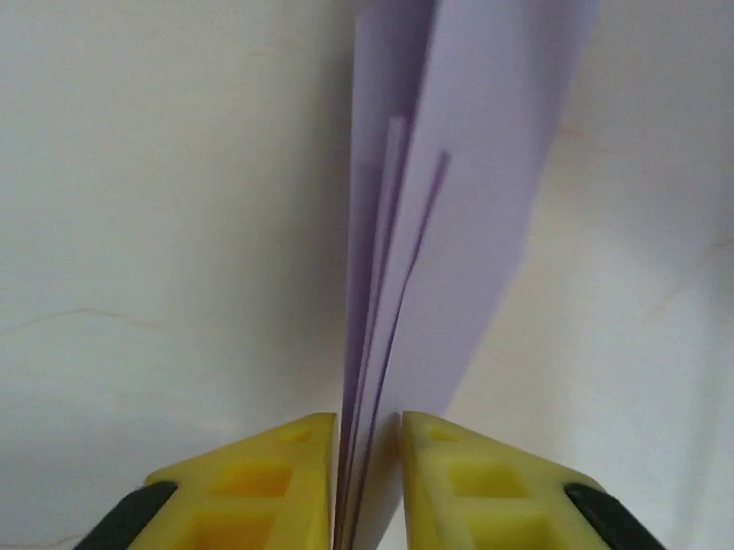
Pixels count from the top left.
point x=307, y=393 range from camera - 6 in
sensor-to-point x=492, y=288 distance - 7 in
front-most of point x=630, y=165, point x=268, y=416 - point x=268, y=416
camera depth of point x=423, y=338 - 6 in
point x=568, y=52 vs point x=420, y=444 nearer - point x=420, y=444
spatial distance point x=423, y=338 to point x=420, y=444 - 3 in
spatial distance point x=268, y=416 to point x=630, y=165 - 7 in
